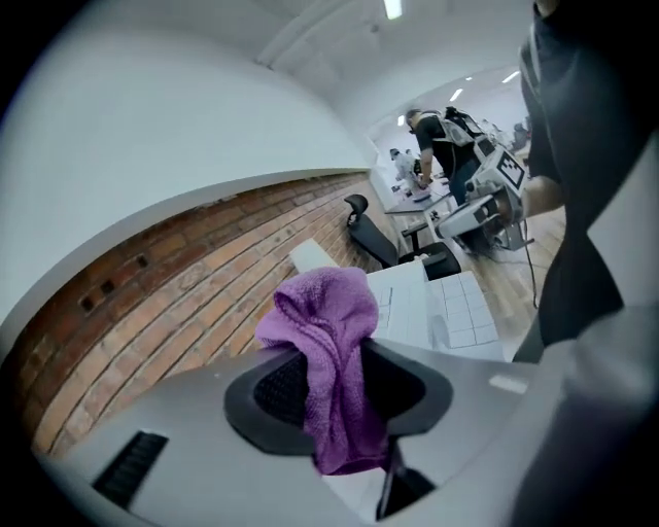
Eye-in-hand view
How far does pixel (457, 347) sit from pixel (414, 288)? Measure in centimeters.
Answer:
26.5
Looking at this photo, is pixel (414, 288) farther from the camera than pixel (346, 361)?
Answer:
Yes
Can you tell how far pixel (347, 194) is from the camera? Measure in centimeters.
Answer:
144.5
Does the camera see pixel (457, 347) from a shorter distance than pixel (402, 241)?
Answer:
Yes
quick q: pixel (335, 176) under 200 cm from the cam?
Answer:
Yes
